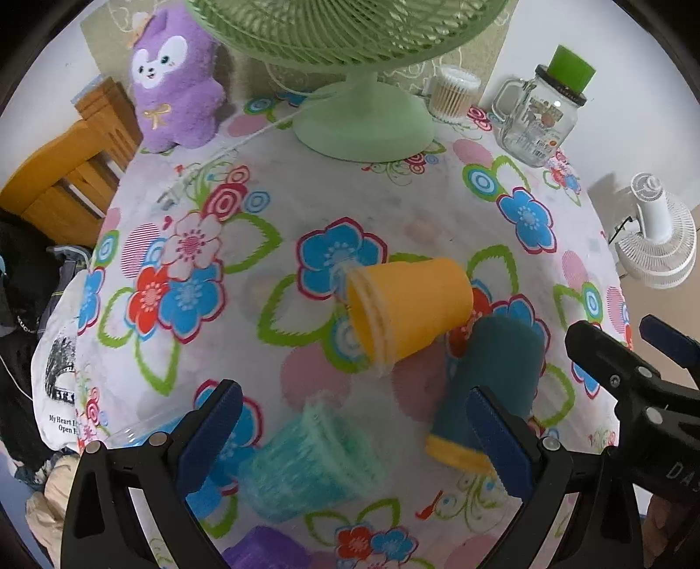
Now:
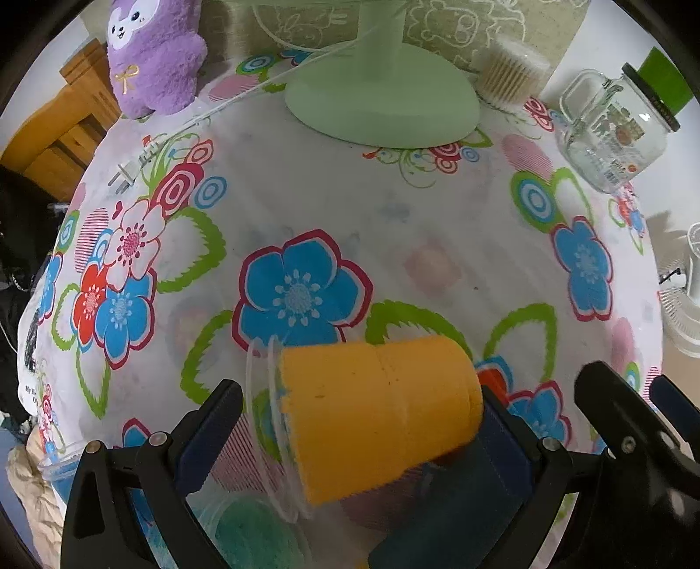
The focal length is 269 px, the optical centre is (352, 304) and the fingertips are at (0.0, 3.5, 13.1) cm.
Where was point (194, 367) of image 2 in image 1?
[269, 318]
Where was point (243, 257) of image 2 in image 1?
[296, 240]
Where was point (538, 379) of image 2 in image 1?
[510, 293]
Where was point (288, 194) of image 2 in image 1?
[319, 198]
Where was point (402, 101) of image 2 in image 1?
[382, 128]
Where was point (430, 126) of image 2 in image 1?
[404, 142]
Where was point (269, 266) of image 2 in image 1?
[316, 242]
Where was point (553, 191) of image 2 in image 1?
[495, 174]
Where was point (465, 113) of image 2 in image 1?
[426, 129]
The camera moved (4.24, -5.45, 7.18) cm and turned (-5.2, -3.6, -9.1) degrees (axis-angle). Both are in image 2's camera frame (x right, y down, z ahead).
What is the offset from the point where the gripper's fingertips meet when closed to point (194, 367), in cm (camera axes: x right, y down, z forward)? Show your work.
Same point in image 1: (269, 318)
Lens distortion: too large to triangulate
Depth ≈ 13.8 cm
Right of the camera ≈ -9.4 cm
Down from the camera ≈ 3.8 cm
Offset = (right, down, depth) − fingertips = (-9.4, 3.8, 13.8) − (0.0, 3.5, 13.1) = (-9.4, 0.3, 0.7) cm
Between the fingers? no
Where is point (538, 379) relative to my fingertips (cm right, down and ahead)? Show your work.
Same point in image 1: (510, 293)
Lens distortion: too large to triangulate
Depth ≈ 13.9 cm
Right of the camera ≈ 12.1 cm
Down from the camera ≈ 4.9 cm
Offset = (right, down, depth) − fingertips = (12.1, 4.9, 13.9) − (0.0, 3.5, 13.1) = (12.1, 1.4, 0.8) cm
Between the fingers? no
